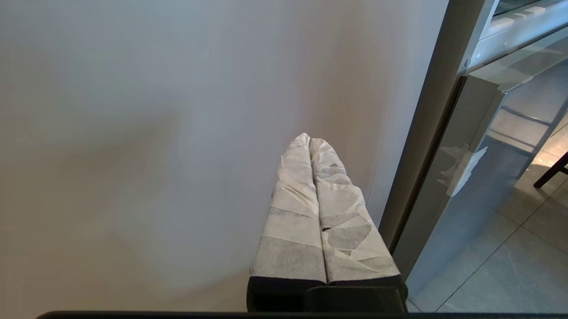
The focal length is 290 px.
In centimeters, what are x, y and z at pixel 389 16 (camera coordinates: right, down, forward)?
(10.7, -14.8, 29.0)

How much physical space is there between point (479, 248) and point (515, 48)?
89.1 cm

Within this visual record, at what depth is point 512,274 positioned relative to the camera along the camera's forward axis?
1.024m

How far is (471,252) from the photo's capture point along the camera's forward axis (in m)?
1.090

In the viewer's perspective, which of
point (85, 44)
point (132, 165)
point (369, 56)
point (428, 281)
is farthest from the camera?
point (428, 281)

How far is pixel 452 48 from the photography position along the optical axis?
395mm

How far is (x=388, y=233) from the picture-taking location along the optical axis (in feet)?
2.186

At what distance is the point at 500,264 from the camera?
105.0cm

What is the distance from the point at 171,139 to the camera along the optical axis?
223 mm

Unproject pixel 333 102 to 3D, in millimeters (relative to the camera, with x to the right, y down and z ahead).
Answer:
(55, -65, 313)

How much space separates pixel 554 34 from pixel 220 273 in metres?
0.696

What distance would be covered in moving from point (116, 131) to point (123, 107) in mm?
18

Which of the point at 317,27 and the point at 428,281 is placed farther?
the point at 428,281

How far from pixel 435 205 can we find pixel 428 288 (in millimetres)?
630

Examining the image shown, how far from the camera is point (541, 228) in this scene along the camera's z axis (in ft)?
3.816

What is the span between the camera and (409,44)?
33.7cm

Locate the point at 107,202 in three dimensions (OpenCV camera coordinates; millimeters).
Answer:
(-133, 30, 220)

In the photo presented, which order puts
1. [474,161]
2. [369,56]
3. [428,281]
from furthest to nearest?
[428,281]
[474,161]
[369,56]

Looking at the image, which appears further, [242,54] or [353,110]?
[353,110]

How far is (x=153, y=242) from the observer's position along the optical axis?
0.889 feet

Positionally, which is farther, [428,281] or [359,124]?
[428,281]

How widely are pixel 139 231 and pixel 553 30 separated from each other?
75.7 cm

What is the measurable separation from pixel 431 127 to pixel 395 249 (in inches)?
13.33
